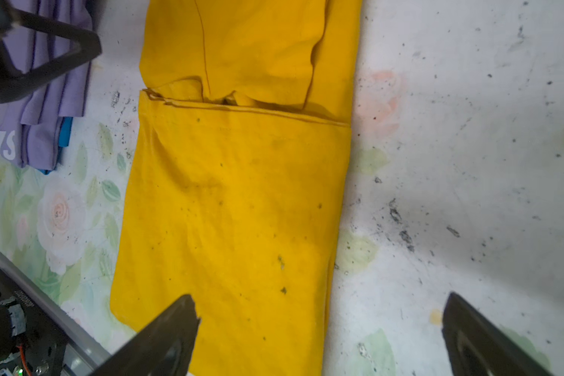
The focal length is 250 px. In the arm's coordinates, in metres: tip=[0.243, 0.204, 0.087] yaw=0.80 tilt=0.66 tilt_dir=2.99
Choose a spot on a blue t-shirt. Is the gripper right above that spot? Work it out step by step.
Blue t-shirt: at (65, 134)
Spot straight below the gripper: (365, 251)
Error right in the image ≈ -0.366 m
Error up in the image ≈ 0.098 m
Image right, in the arm's axes = (cos(yaw), sin(yaw)) = (cos(0.80), sin(0.80)) = (0.697, 0.717)
Image up, in the arm's axes = (-sin(yaw), cos(yaw)) = (-0.717, 0.697)
Move = error right × image right + error up × image up = -0.366 × (0.697, 0.717) + 0.098 × (-0.717, 0.697) = (-0.325, -0.194) m
New position = tip + move = (0.243, 0.204) + (-0.325, -0.194) = (-0.082, 0.010) m
Distance to move = √((-0.325)² + (-0.194)²) = 0.378 m
Lined up (within 0.02 m)? 0.378 ≥ 0.02, so no
